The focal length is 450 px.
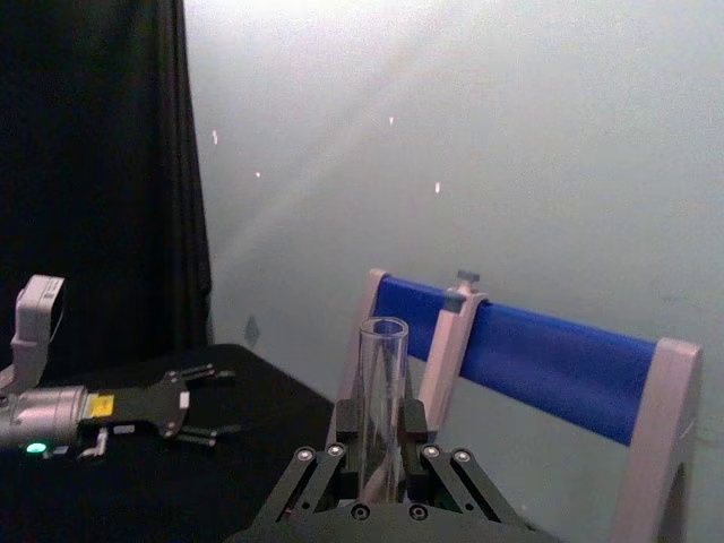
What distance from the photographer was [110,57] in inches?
35.88

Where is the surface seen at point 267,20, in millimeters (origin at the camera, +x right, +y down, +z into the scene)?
(-157, -430, 757)

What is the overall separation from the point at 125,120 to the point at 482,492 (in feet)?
3.470

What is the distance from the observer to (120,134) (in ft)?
3.107

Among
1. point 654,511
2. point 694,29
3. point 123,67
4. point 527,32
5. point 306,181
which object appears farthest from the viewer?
point 123,67

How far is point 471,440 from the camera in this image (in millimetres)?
535

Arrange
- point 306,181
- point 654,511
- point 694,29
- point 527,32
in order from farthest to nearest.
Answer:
point 306,181 > point 527,32 > point 694,29 > point 654,511

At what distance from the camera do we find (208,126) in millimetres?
972

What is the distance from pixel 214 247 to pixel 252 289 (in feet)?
0.604

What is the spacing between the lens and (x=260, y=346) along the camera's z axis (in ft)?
3.027

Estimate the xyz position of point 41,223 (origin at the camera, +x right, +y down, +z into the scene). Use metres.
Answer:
(-0.640, -0.097, 0.888)

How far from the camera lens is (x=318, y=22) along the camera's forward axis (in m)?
0.660

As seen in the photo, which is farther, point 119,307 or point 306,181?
point 119,307

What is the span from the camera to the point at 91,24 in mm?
882

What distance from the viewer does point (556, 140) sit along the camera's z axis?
0.420 m

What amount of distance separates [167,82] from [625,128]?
924 mm

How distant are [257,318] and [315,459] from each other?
2.663 ft

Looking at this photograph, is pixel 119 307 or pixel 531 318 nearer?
pixel 531 318

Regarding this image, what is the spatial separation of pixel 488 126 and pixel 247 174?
0.540 metres

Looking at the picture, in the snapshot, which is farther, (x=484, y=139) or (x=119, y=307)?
(x=119, y=307)

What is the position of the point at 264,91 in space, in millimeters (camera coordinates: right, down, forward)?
(-170, -322, 791)

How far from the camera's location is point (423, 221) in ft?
1.827

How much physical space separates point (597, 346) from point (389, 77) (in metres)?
0.419
